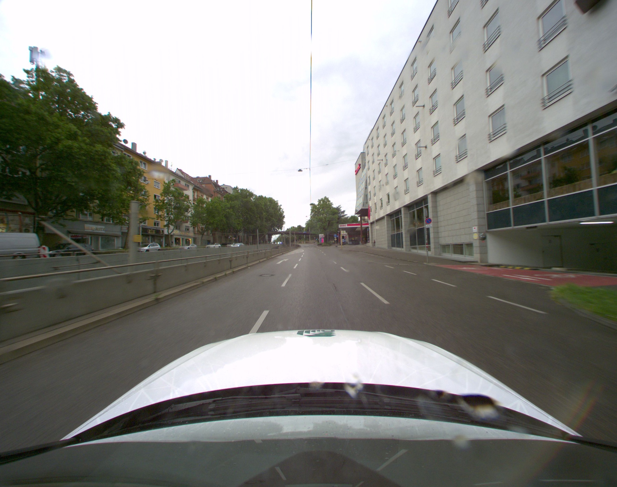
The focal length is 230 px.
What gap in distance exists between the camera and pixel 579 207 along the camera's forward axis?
10.1 m

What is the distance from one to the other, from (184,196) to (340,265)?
142 feet

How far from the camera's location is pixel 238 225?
223 feet

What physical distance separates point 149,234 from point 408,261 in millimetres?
49111

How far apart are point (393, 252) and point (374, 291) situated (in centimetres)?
1961

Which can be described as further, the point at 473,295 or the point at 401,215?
the point at 401,215

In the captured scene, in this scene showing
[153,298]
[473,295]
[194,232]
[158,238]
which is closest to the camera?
[153,298]

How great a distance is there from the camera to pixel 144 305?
5624 mm

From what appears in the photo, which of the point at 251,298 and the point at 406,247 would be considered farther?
the point at 406,247

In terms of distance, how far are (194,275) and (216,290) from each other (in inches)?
83.8

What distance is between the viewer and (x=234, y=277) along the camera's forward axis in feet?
35.2

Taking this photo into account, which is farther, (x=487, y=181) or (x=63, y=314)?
(x=487, y=181)

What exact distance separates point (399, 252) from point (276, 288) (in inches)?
833

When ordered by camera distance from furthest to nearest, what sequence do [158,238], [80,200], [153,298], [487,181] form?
[158,238] → [80,200] → [487,181] → [153,298]

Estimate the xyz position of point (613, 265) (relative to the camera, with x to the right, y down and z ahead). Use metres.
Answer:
(20.07, 1.53, 15.39)

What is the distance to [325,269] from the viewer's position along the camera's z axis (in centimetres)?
1359

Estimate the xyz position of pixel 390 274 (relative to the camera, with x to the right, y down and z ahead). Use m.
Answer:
(3.70, 1.52, 10.98)

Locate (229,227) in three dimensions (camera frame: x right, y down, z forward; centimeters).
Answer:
(-2854, -501, 7868)

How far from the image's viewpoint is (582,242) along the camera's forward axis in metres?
15.4

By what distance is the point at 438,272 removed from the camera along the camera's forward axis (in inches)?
437

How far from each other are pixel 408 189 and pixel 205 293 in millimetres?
25497

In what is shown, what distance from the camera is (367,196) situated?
4369 cm

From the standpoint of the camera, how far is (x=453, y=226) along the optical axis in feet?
62.1
